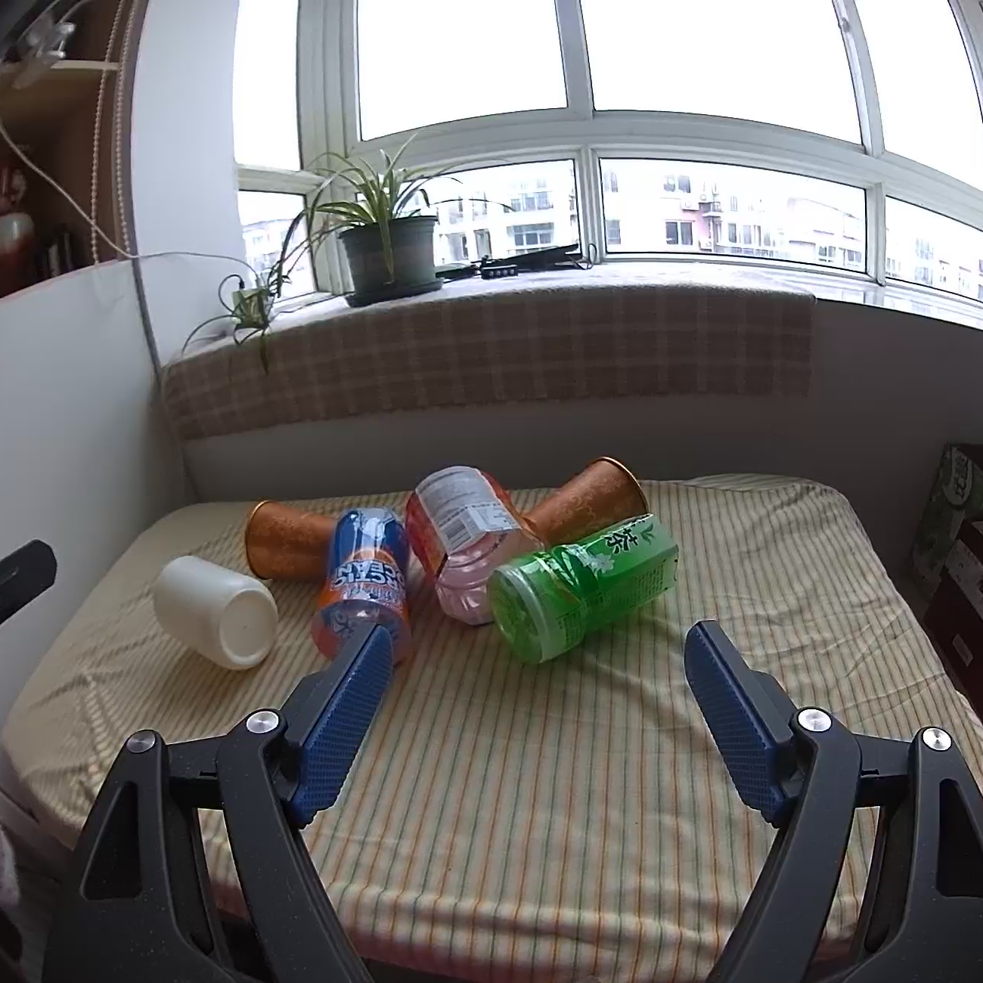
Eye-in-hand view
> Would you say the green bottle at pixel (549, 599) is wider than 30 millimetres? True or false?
true
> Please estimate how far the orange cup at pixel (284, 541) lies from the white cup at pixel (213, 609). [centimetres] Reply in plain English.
The Euclidean distance from the orange cup at pixel (284, 541) to the white cup at pixel (213, 609) measures 9.8 centimetres.
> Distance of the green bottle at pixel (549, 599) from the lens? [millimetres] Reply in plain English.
The green bottle at pixel (549, 599) lies at roughly 259 millimetres from the camera.
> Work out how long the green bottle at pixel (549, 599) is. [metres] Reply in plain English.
Measured along its longest side, the green bottle at pixel (549, 599) is about 0.128 metres.
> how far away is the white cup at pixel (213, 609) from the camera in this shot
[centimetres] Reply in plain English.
In camera coordinates, the white cup at pixel (213, 609) has a depth of 25.4 centimetres.
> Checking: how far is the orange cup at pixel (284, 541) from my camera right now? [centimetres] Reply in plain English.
The distance from the camera to the orange cup at pixel (284, 541) is 34.2 centimetres.
